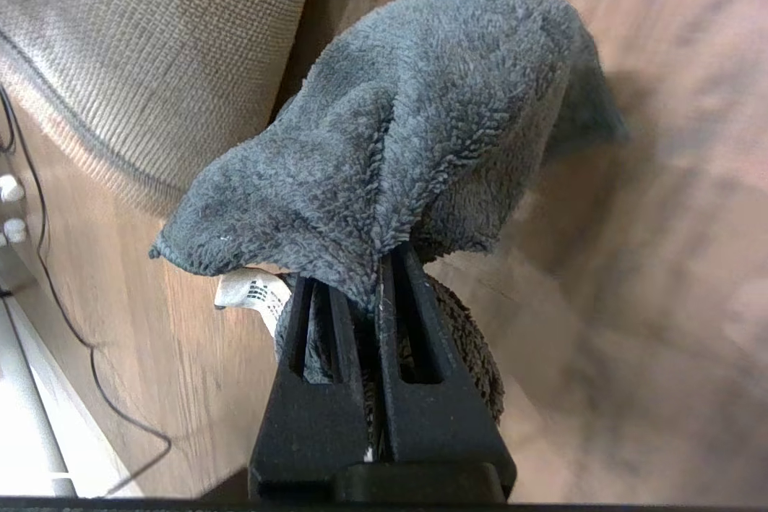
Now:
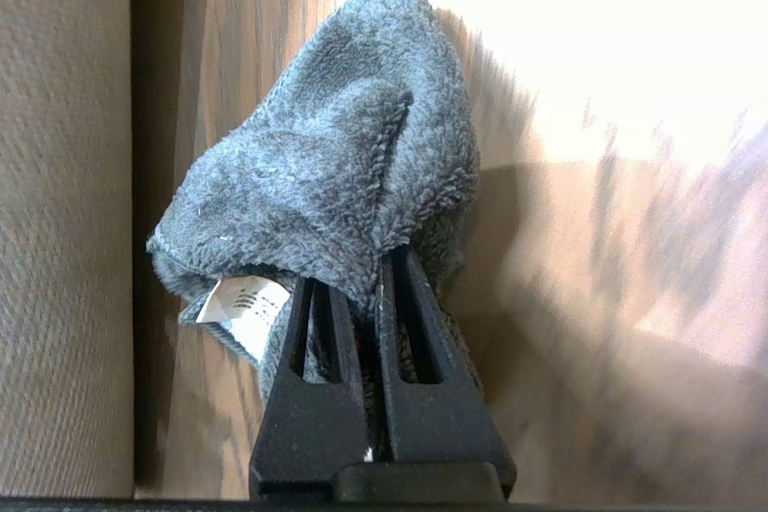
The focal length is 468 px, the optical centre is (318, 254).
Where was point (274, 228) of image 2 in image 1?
moved
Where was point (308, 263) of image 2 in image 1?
moved
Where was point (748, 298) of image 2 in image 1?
out of view
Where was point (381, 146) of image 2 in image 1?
moved
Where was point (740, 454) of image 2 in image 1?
out of view
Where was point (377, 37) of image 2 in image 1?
moved
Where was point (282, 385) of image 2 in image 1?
on the gripper
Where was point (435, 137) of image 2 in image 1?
moved
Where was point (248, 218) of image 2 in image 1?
moved
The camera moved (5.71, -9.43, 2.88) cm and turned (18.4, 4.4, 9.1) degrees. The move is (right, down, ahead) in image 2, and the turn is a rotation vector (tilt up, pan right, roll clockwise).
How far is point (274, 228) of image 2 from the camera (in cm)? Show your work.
Match in image 1: it moved, so can't triangulate
Depth by eye ≈ 11.1 cm
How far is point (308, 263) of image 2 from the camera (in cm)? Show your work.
Match in image 1: it moved, so can't triangulate
Depth by eye ≈ 10.7 cm
